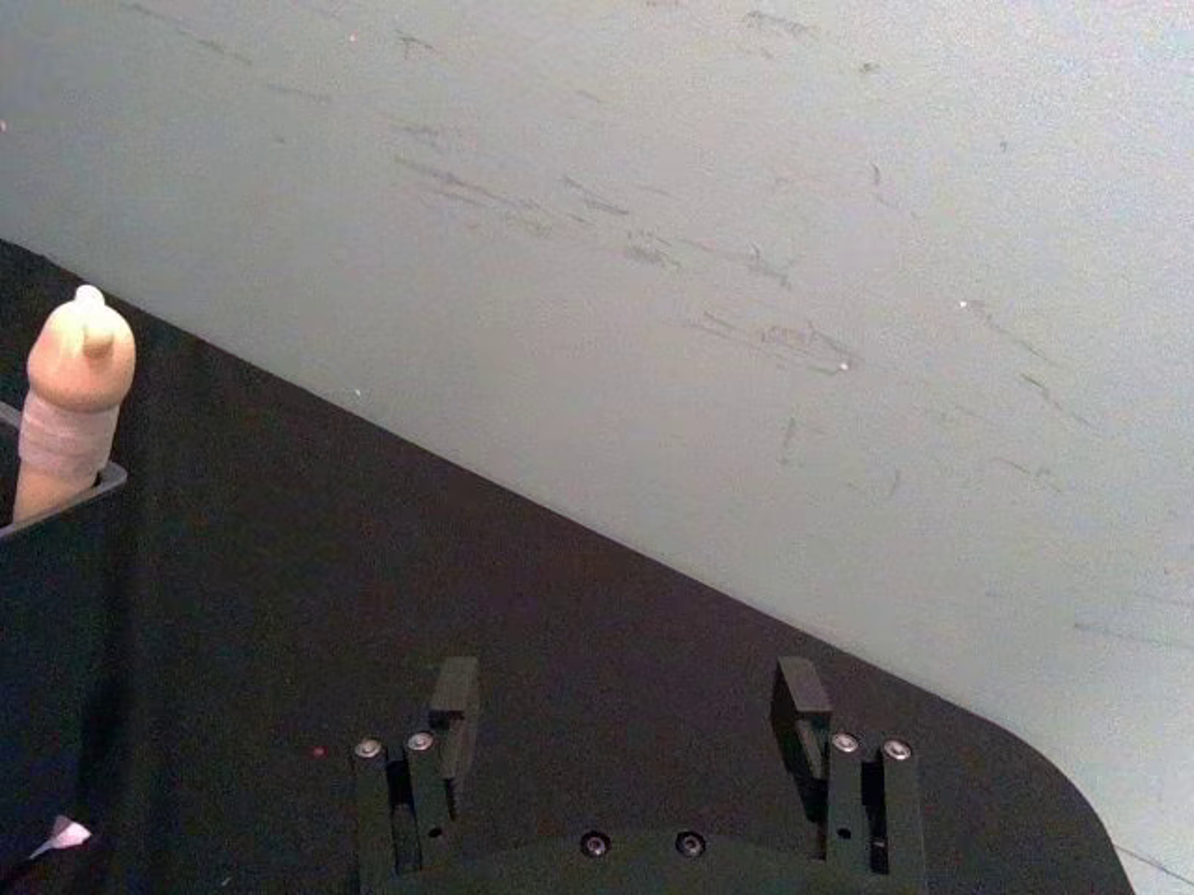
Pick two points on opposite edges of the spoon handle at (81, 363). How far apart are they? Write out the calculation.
True size ≈ 4.6 cm
Edges: (65, 504), (90, 285)
Apparent size = √((90 - 65)² + (504 - 285)²) = 220 px
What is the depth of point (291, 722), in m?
0.271
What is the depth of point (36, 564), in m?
0.146
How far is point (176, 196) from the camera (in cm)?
45.8
